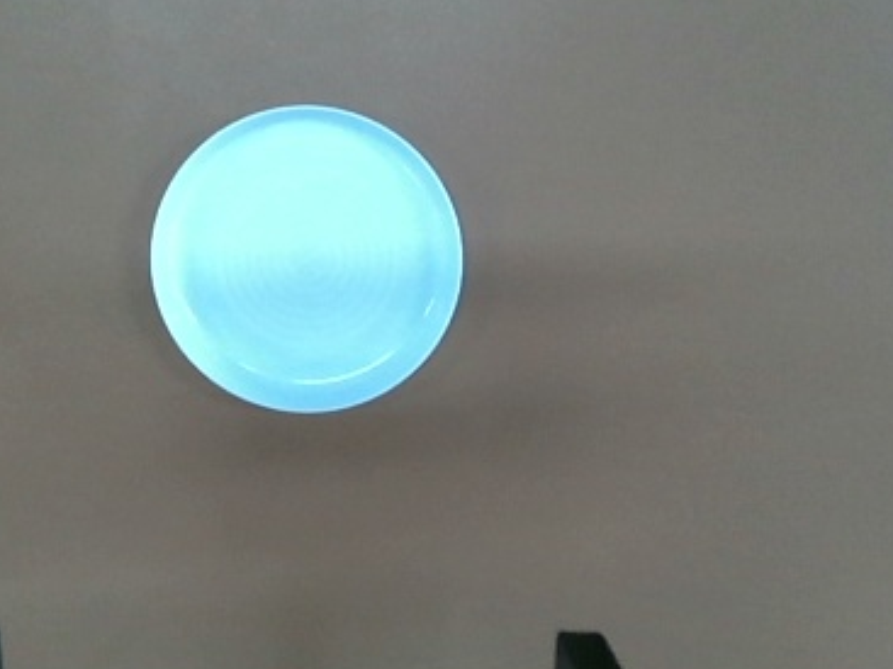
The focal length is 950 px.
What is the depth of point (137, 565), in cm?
61.9
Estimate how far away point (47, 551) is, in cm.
61.6
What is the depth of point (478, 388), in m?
0.596
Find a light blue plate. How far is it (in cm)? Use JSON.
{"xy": [310, 261], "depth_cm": 57.2}
